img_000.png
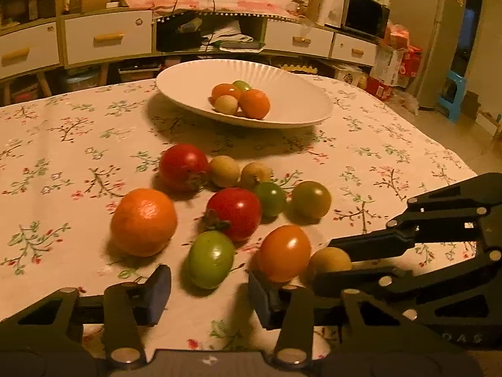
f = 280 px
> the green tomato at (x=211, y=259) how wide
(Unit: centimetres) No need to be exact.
Best guess: 3 centimetres.
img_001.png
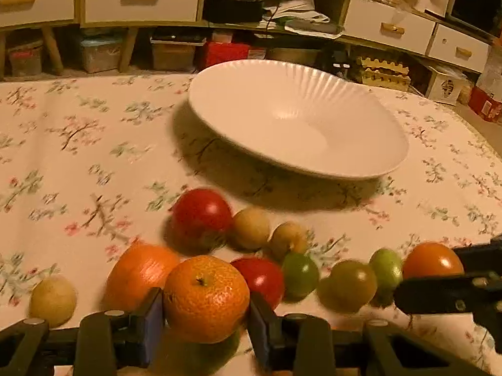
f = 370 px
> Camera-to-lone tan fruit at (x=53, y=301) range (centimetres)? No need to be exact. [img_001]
Roughly 18 centimetres from the viewpoint.
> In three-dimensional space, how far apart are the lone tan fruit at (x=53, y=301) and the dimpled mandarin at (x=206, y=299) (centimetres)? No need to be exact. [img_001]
About 9 centimetres apart.
